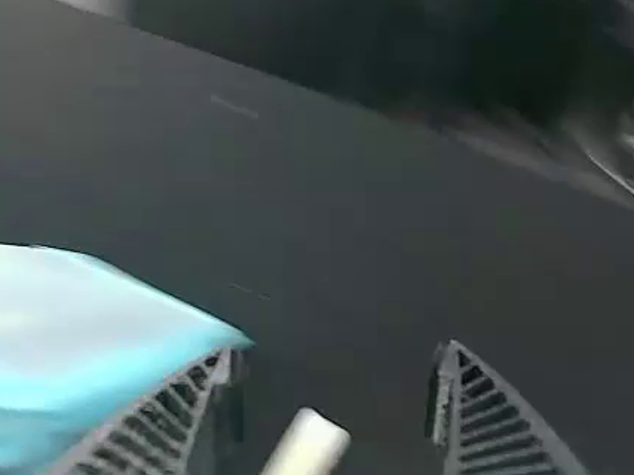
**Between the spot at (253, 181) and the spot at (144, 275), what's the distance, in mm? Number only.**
97

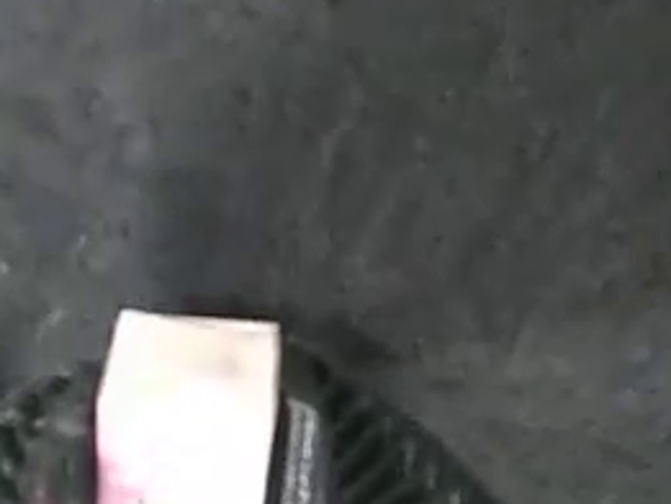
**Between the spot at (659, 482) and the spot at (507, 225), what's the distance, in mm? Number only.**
41

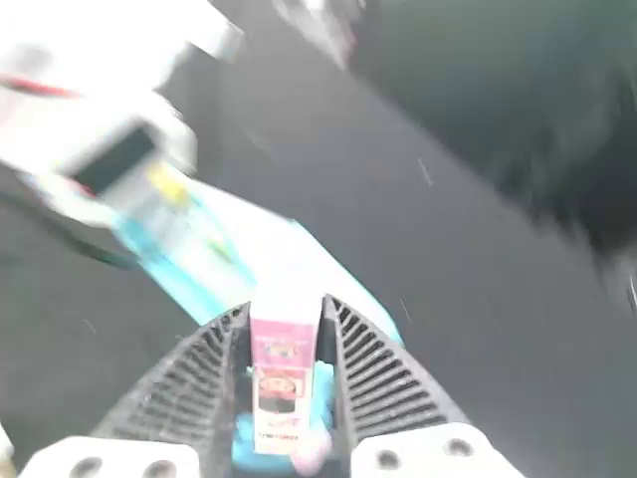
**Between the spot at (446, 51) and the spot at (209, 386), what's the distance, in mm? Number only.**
747

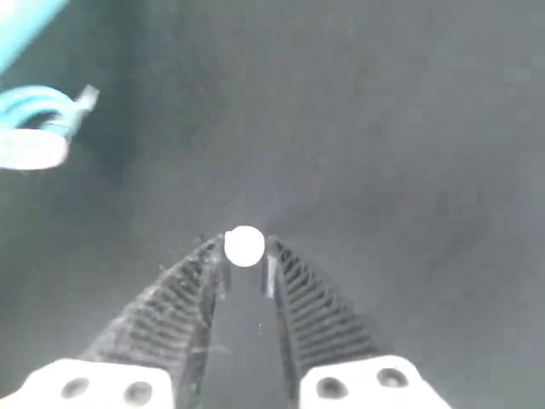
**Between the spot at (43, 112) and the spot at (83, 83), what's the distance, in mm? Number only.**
28

